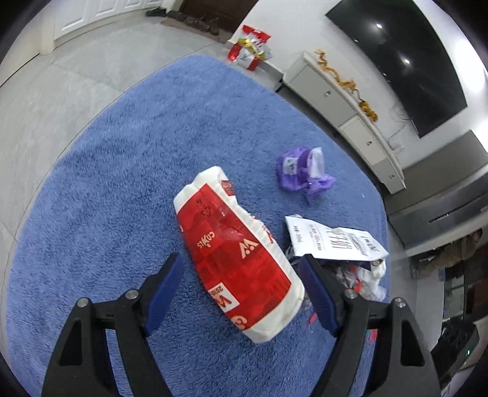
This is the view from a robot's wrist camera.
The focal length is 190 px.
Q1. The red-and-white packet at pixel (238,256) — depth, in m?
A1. 0.122

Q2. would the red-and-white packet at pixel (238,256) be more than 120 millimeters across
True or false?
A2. False.

